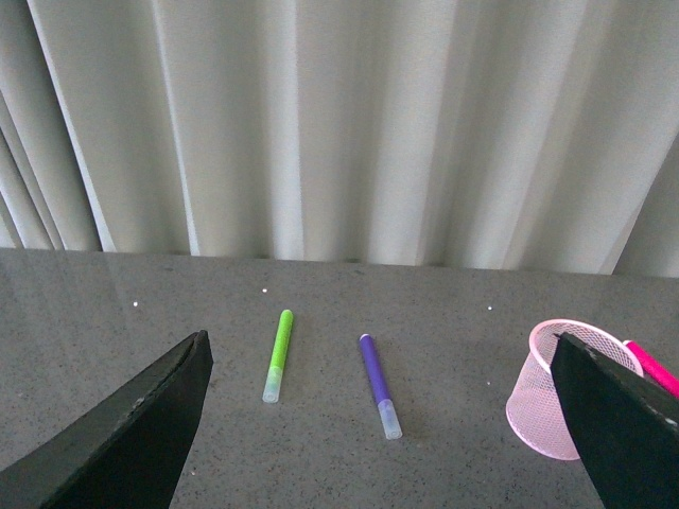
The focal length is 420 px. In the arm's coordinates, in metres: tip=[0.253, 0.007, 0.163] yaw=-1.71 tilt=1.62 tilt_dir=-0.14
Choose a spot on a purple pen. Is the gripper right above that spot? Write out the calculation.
Purple pen: pixel (379, 385)
Where the gripper would land: below the image
Error right in the image: about 0.043 m
Error up in the image: about 0.250 m
Image right, in the arm's axes = (cos(yaw), sin(yaw)) = (cos(-1.71), sin(-1.71)) = (-0.139, -0.990)
Image up, in the arm's axes = (-sin(yaw), cos(yaw)) = (0.990, -0.139)
Move = error right * image right + error up * image up = 0.043 * (-0.139, -0.990) + 0.250 * (0.990, -0.139) = (0.242, -0.077) m
New position = tip + move = (0.253, 0.007) + (0.242, -0.077) = (0.495, -0.070) m
Distance to move = sqrt(0.242^2 + (-0.077)^2) = 0.254 m
Lined up (within 0.02 m)? 0.254 >= 0.02, so no
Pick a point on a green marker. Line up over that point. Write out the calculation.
Green marker: pixel (278, 355)
Where the gripper would land: below the image
Error right in the image: about -0.066 m
Error up in the image: about 0.291 m
Image right, in the arm's axes = (cos(yaw), sin(yaw)) = (cos(-1.71), sin(-1.71)) = (-0.139, -0.990)
Image up, in the arm's axes = (-sin(yaw), cos(yaw)) = (0.990, -0.139)
Move = error right * image right + error up * image up = -0.066 * (-0.139, -0.990) + 0.291 * (0.990, -0.139) = (0.297, 0.025) m
New position = tip + move = (0.253, 0.007) + (0.297, 0.025) = (0.550, 0.032) m
Distance to move = sqrt(0.297^2 + 0.025^2) = 0.298 m
Already lined up (within 0.02 m)? 0.298 >= 0.02, so no
